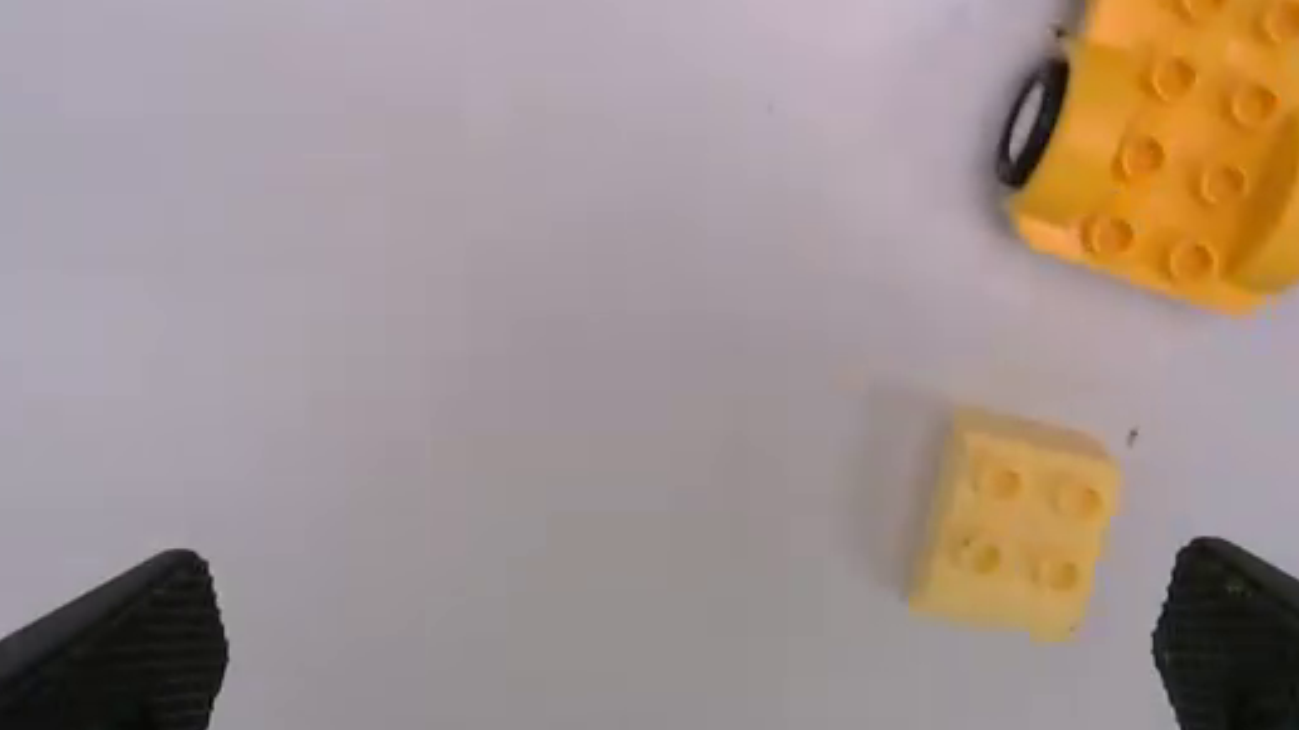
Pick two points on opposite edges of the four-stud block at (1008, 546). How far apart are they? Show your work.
Physical size ≈ 4.3 cm
Edge pixels: (992, 624), (1033, 425)
Size in the image = √((1033 − 992)² + (624 − 425)²) = 203 px
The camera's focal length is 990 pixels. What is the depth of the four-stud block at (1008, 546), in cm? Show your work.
Depth = focal length × physical size / size in the image = 990 × 4.3 / 203 = 21.0 cm
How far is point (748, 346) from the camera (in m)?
0.224
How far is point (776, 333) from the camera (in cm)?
22.3
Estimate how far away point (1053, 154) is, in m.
0.182
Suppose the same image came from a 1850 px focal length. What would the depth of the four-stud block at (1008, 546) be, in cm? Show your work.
Depth = focal length × physical size / size in the image = 1850 × 4.3 / 203 = 39.2 cm
